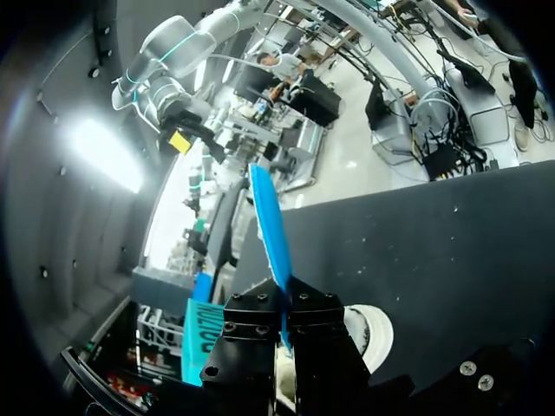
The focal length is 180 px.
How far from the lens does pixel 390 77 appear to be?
1.171 meters

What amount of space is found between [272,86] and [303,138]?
34.54 inches

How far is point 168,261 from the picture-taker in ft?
14.047

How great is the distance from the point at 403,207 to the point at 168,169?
17.168 feet

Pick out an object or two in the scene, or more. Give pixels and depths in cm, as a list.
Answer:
- insole (270, 222): 10.0 cm

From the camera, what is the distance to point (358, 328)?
0.129m

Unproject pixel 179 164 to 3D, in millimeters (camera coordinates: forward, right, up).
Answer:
(4219, -2767, 1339)

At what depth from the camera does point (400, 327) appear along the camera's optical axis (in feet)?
0.431

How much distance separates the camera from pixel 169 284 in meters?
1.429

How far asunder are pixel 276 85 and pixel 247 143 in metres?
2.131

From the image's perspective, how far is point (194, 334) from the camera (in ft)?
1.104

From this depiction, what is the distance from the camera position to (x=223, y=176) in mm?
4679

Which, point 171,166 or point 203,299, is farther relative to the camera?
point 171,166

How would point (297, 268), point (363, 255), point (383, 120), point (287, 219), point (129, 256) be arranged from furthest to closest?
point (129, 256), point (383, 120), point (287, 219), point (297, 268), point (363, 255)

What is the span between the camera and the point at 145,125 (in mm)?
2448

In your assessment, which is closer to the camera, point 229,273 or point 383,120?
point 383,120

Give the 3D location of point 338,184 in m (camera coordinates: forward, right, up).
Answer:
(1.506, 0.473, 0.257)

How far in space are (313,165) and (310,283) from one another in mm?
1735
